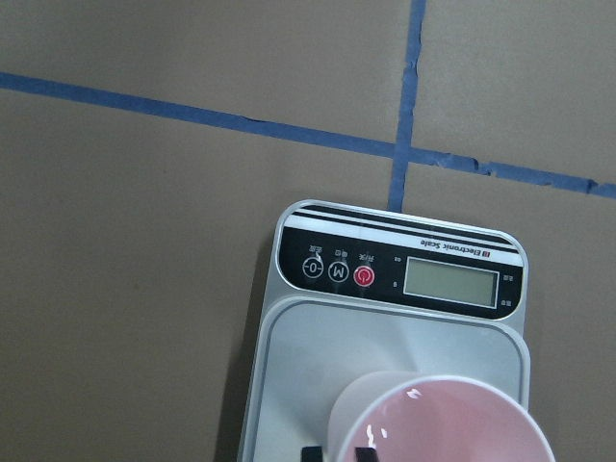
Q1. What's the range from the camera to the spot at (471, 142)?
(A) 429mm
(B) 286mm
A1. (B) 286mm

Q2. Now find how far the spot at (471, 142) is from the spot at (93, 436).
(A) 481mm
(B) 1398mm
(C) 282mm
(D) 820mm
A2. (C) 282mm

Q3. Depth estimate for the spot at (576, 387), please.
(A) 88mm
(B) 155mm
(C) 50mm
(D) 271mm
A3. (D) 271mm

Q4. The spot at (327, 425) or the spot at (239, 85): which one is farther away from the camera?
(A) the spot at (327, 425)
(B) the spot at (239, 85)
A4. (B) the spot at (239, 85)

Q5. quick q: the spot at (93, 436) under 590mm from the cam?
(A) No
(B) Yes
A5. (B) Yes

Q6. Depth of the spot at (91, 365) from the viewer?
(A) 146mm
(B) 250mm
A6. (B) 250mm

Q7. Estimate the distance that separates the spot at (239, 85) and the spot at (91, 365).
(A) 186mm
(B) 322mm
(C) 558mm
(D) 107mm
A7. (A) 186mm

